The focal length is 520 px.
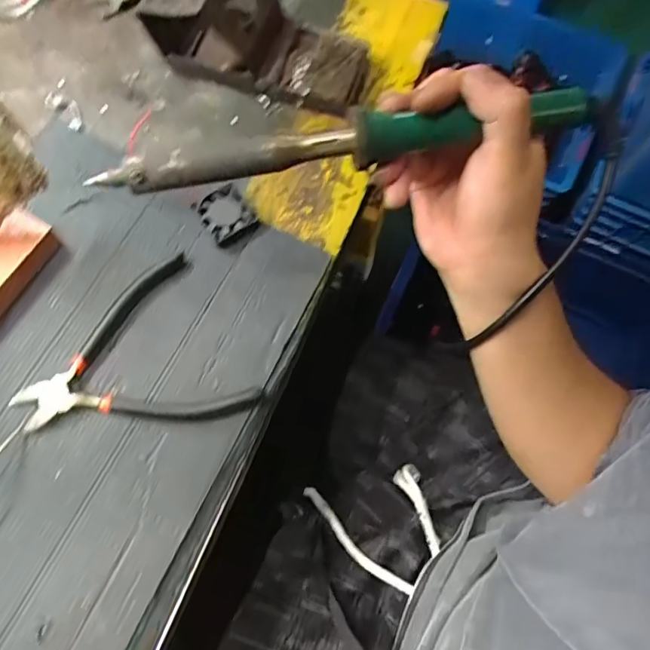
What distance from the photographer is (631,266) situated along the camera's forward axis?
3.196 ft

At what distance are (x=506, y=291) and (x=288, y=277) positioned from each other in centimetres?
15.9

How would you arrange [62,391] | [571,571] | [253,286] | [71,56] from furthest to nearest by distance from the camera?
[71,56] > [253,286] > [62,391] > [571,571]

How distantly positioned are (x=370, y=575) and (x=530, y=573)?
0.444 ft

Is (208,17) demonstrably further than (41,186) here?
Yes

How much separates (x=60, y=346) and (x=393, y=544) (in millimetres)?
292

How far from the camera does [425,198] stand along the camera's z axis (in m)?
0.33

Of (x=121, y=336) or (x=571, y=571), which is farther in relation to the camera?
(x=121, y=336)

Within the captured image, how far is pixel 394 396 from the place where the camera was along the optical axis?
0.51 m

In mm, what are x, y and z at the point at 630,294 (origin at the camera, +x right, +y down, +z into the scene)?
(588, -59, 1007)

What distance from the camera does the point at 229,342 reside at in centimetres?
37.1

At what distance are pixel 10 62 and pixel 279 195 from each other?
0.853 ft

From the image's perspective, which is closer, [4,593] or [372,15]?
[4,593]

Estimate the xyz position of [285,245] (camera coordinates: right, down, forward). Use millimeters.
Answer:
(-30, -60, 397)

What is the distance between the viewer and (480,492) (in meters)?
0.45

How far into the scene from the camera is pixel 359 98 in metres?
0.48

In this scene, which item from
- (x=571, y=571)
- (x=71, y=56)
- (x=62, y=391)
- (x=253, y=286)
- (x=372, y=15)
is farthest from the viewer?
(x=372, y=15)

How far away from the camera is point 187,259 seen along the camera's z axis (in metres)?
0.39

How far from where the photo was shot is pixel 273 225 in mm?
405

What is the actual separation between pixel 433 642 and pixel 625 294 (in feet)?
2.85

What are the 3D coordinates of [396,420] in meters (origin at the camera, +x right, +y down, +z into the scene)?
(0.067, 0.089, 0.489)

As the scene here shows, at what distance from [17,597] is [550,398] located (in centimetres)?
36.1

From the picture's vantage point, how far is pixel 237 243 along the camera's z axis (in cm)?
40.1
